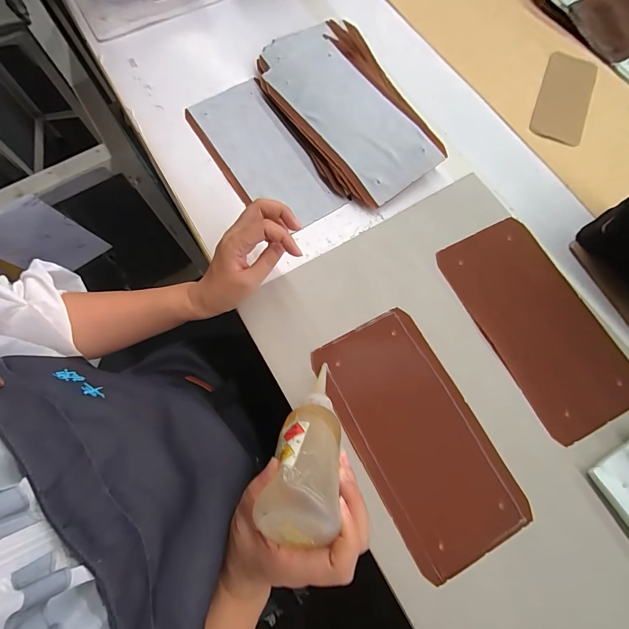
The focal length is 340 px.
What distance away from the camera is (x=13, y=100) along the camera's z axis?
114.0cm

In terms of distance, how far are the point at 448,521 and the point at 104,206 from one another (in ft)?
3.021

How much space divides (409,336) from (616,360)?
0.764ft

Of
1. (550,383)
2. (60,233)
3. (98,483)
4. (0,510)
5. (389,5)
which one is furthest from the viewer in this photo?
(60,233)

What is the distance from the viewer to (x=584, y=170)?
45.8 cm

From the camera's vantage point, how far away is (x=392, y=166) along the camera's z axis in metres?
0.438

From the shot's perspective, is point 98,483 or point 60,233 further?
point 60,233

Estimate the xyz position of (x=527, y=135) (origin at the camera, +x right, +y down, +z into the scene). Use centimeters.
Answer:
(30.0, -25.2, 48.1)

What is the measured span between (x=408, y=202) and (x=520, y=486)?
347 mm

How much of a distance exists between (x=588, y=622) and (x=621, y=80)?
681 millimetres

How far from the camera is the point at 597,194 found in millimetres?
447

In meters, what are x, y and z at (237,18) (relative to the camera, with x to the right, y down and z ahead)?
(-0.122, -0.467, 0.539)

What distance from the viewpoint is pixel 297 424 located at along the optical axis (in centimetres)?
28.0

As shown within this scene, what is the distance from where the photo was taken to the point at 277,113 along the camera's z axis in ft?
1.573

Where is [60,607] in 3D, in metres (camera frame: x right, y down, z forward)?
(-0.128, 0.148, 0.172)

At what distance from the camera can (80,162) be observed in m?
0.587

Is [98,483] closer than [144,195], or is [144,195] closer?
[98,483]

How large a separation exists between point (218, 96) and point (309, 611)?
76.6 cm

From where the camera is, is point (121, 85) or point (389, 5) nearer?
point (121, 85)

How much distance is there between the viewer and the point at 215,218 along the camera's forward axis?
46.2cm

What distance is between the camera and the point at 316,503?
228mm

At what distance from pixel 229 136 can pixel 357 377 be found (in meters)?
0.372

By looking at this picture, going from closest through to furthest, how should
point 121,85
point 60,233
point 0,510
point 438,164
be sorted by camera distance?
1. point 0,510
2. point 438,164
3. point 121,85
4. point 60,233
